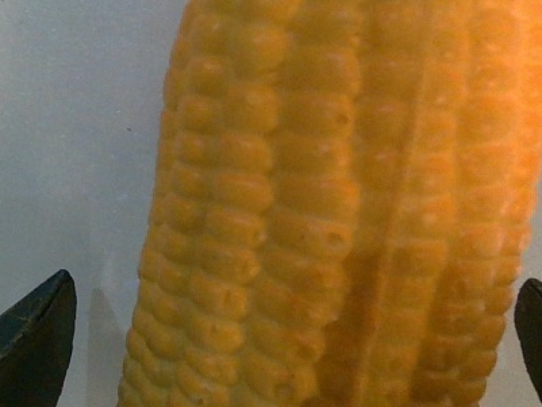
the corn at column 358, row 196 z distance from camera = 0.060 meters
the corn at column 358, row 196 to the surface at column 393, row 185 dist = 0.004 meters
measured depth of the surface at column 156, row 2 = 0.098 meters
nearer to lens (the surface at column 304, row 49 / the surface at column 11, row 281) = the surface at column 304, row 49
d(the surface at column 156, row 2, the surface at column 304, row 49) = 0.051 meters
